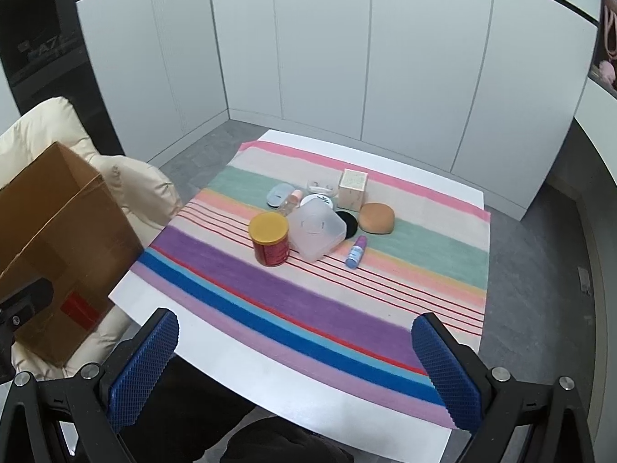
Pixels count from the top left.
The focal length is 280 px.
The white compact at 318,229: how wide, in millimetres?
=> Side to side, the width of the white compact at 318,229 is about 82 mm.
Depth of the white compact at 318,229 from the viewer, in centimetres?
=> The distance between the lens and the white compact at 318,229 is 41.4 cm.
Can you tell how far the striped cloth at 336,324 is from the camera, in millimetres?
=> The depth of the striped cloth at 336,324 is 351 mm.
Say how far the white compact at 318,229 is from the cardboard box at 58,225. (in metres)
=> The direct distance between the white compact at 318,229 and the cardboard box at 58,225 works out to 0.379 m.
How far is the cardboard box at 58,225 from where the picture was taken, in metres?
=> The estimated depth of the cardboard box at 58,225 from the camera is 0.278 m.
